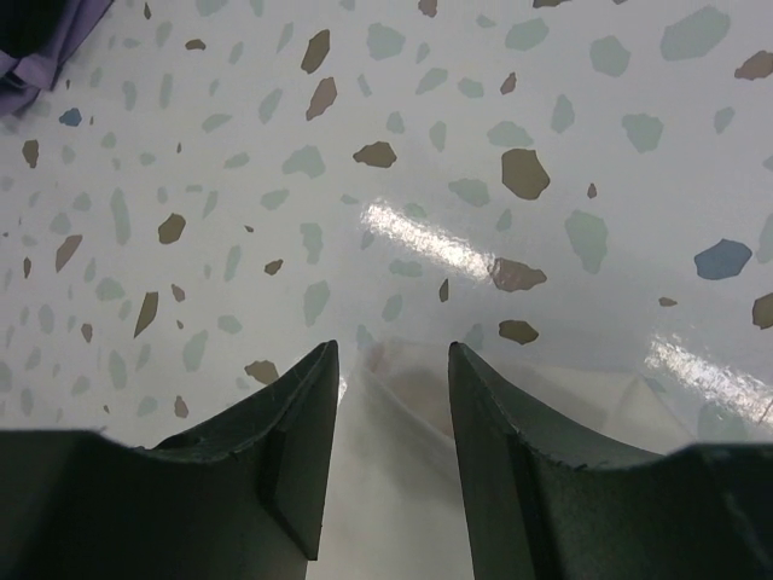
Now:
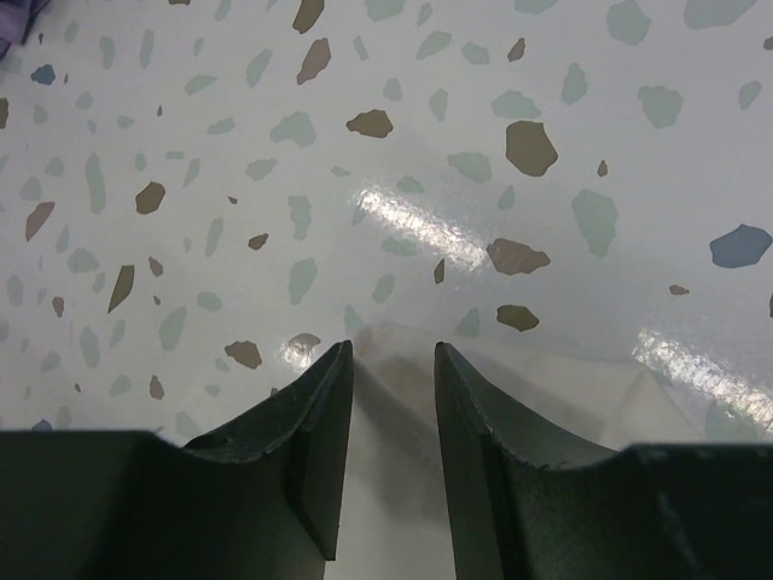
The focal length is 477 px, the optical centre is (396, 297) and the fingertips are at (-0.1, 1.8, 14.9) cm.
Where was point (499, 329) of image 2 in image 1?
[501, 343]
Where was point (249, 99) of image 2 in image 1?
[262, 135]
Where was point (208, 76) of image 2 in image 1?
[223, 115]
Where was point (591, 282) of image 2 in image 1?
[585, 296]
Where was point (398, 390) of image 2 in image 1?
[409, 404]
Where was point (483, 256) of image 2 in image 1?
[484, 275]
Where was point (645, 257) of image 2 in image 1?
[635, 272]
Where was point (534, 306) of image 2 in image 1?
[533, 320]
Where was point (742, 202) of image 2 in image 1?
[721, 218]
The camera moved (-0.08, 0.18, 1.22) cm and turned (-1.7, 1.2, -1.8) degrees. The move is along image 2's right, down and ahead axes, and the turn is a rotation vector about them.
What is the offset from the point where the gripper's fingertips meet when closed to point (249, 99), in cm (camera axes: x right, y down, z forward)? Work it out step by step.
In image 1: (262, 135)
Lens distortion: small
With the camera's turn undone = (262, 135) rotated by (1.7, -1.2, 1.8) degrees = (255, 114)
Disparity in y = 114 - 99 = 15 px
Pixels from centre = 114 - 297 = -183 px
Depth = (focal length * move down - pixels from centre * move ahead) / disparity = (477 * 0.18 - (-183) * 1.22) / 15 = (85.86 - (-223.26)) / 15 = 309.12 / 15 = 20.6 cm
Right of the camera = (x - centre x) * depth / focal length = (249 - 396) * 20.6 / 477 = -6.3 cm
Down from the camera = (y - centre y) * depth / focal length = (99 - 297) * 20.6 / 477 = -8.6 cm
From the fingertips = (right, down, depth) - fingertips = (-6.3, -8.6, 20.6) - (-0.1, 1.8, 14.9) = (-6.2, -10.4, 5.7) cm
Would the fingertips close on that exact spot? no
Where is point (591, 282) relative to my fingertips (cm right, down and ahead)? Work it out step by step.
In image 1: (585, 296)
Lens distortion: small
With the camera's turn undone = (585, 296) rotated by (1.7, -1.2, 1.8) degrees = (574, 288)
Disparity in x = 574 - 591 = -17 px
Pixels from centre = 574 - 396 = 178 px
Depth = (focal length * move right - pixels from centre * move ahead) / disparity = (477 * (-0.08) - 178 * 1.22) / (-17) = (-38.16 - 217.16) / (-17) = -255.32 / (-17) = 15.0 cm
Right of the camera = (x - centre x) * depth / focal length = (591 - 396) * 15.0 / 477 = 6.1 cm
Down from the camera = (y - centre y) * depth / focal length = (282 - 297) * 15.0 / 477 = -0.5 cm
From the fingertips = (right, down, depth) - fingertips = (6.1, -0.5, 15.0) - (-0.1, 1.8, 14.9) = (6.2, -2.3, 0.1) cm
Would the fingertips close on that exact spot? no
